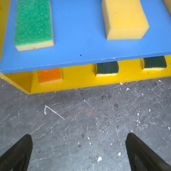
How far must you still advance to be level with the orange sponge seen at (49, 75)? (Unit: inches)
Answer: 8.8 in ahead.
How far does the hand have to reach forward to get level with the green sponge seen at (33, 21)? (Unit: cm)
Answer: 16.7 cm from the fingertips.
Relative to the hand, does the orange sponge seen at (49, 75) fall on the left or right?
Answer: I'm going with left.
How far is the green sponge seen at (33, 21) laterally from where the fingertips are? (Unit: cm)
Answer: Should be 8.5 cm to the left.
